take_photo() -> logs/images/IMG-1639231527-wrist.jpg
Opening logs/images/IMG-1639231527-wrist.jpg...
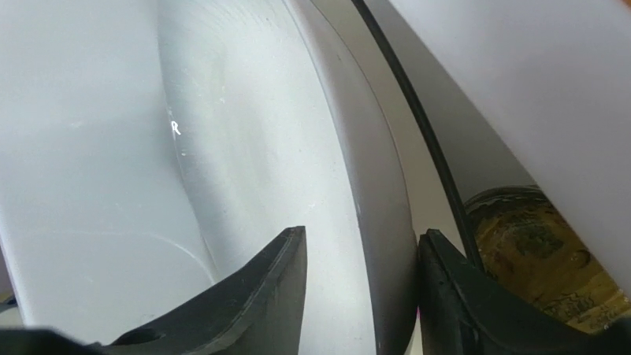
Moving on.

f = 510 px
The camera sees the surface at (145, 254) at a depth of 353 millimetres.
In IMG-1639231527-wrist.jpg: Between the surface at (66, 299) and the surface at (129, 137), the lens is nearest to the surface at (66, 299).
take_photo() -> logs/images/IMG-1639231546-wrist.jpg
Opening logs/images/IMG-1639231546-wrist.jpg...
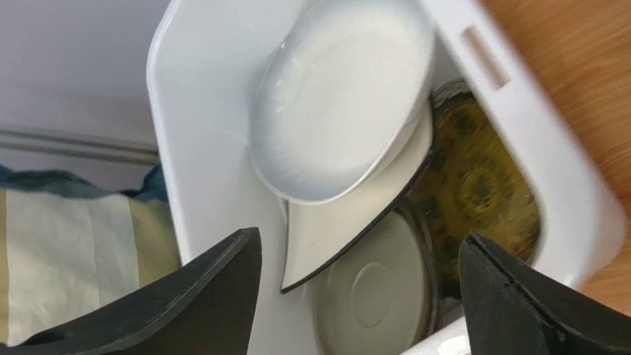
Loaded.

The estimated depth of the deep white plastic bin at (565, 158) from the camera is 194 millimetres.
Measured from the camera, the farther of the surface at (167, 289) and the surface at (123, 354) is the surface at (167, 289).
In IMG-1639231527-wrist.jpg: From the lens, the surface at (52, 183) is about 345 millimetres away.
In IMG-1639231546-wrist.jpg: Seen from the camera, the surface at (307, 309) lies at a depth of 447 millimetres.
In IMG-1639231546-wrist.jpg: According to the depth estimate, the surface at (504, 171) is 349 millimetres from the camera.
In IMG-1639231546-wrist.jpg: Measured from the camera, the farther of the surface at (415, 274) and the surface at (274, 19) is the surface at (274, 19).
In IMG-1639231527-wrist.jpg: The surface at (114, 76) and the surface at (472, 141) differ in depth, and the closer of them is the surface at (472, 141).
